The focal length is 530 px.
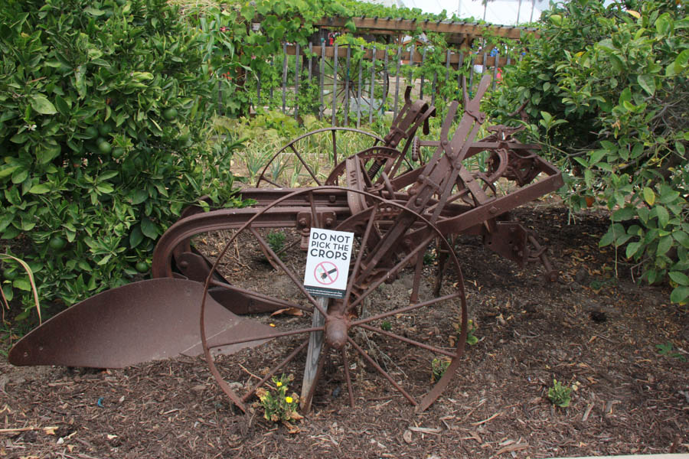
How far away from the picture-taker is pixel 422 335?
2.96 meters

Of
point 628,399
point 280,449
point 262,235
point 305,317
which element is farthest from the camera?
point 262,235

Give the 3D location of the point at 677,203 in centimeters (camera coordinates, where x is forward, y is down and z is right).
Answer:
(238, -12, 149)

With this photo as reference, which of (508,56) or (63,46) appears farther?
(508,56)

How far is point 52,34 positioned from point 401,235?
1751 millimetres

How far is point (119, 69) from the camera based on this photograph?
8.18 ft

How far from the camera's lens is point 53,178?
2438 mm

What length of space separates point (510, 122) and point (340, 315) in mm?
2004

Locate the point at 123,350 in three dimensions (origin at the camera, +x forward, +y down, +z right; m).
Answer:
(2.56, 0.59, -1.07)

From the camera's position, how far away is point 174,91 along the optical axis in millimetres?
2635

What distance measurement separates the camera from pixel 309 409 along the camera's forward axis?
90.5 inches

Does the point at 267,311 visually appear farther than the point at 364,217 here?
Yes

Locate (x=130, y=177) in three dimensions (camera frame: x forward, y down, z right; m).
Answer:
(2.65, -0.26, -1.07)

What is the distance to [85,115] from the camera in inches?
93.4

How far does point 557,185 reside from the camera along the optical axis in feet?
8.82

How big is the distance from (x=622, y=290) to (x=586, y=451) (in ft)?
5.30

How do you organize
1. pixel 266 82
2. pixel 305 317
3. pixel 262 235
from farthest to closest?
pixel 266 82, pixel 262 235, pixel 305 317

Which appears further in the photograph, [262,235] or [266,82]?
[266,82]

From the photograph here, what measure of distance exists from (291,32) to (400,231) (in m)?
5.19

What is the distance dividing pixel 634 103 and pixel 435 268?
1.65m

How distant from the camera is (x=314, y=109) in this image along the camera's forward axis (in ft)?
23.7

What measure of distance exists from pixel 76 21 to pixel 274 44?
4.46m

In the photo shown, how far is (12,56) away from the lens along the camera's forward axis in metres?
2.29
